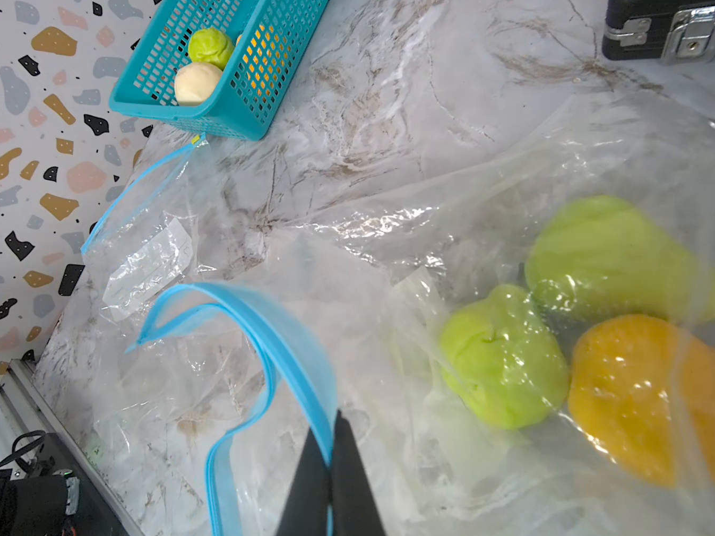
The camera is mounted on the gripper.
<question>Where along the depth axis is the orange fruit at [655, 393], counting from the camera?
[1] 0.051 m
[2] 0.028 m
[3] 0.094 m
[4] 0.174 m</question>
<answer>4</answer>
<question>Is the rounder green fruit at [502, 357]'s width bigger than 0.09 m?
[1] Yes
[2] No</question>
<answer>2</answer>
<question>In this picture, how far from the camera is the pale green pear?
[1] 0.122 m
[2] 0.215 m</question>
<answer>2</answer>
